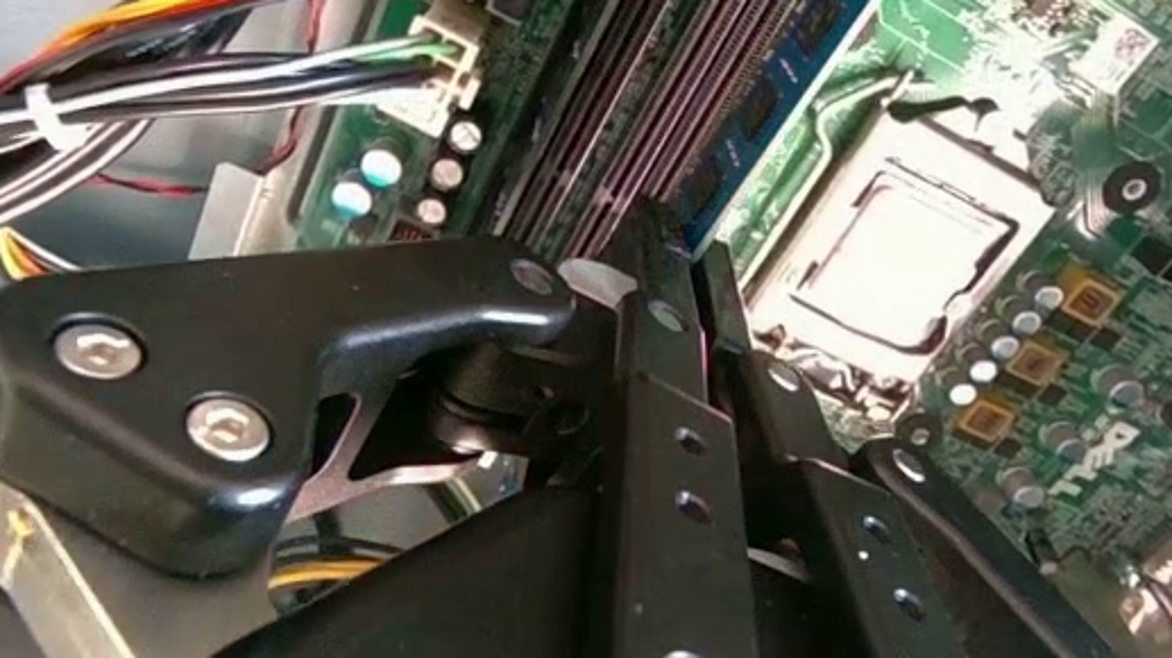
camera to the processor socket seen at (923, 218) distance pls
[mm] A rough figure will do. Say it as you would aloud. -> one hundred eighty-nine millimetres
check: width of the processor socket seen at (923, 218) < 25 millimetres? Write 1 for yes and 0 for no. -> 0
